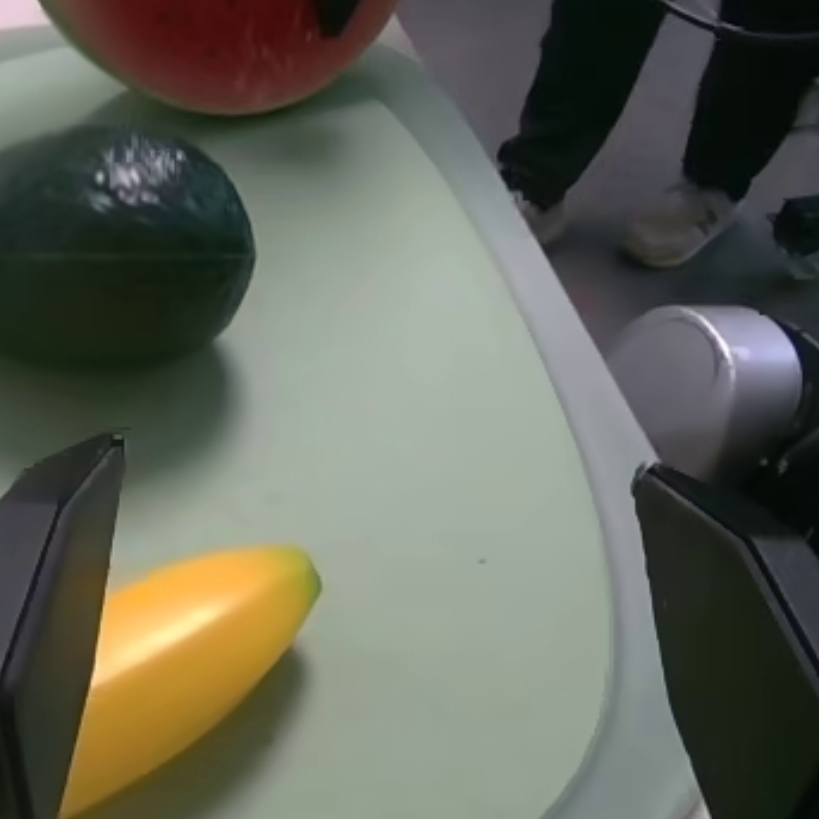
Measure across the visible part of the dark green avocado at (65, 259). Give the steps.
Real size ≈ 5.0 cm
Endpoints: (65, 132), (65, 364)
Apparent size = 364 − 132 = 232 px
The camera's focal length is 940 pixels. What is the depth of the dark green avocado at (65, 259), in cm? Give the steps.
Depth = focal length × real size / apparent size = 940 × 5.0 / 232 = 20.3 cm
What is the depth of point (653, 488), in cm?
11.9
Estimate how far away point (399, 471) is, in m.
0.217
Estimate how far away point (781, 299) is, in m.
1.545
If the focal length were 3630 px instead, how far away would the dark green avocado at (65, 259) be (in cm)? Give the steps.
Depth = focal length × real size / apparent size = 3630 × 5.0 / 232 = 78.2 cm
